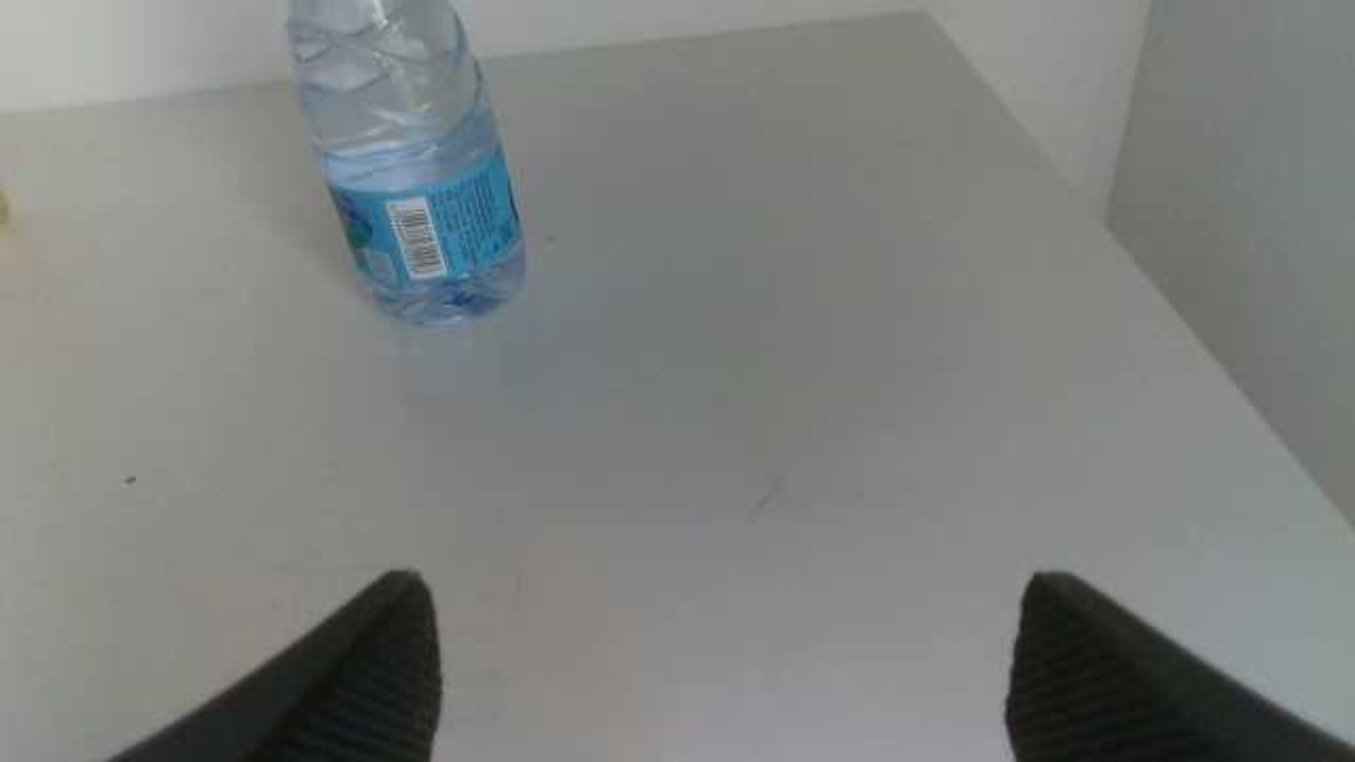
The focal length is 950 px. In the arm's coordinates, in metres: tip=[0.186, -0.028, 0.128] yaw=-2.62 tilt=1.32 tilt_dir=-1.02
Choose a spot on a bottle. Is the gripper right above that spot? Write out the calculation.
Bottle: pixel (392, 96)
Where the gripper would land: below the image
Gap right in the image ≈ -0.104 m
Gap up in the image ≈ 0.244 m
Image right, in the arm's axes = (cos(yaw), sin(yaw)) = (cos(-2.62), sin(-2.62)) = (-0.867, -0.498)
Image up, in the arm's axes = (-sin(yaw), cos(yaw)) = (0.498, -0.867)
Move = gap right · image right + gap up · image up = -0.104 · (-0.867, -0.498) + 0.244 · (0.498, -0.867) = (0.212, -0.160) m
Goal = tip + move = (0.186, -0.028) + (0.212, -0.160) = (0.398, -0.188) m
Length of the move = √(0.212² + (-0.160)²) = 0.266 m
Lined up (within 0.02 m)? 0.266 ≥ 0.02, so no
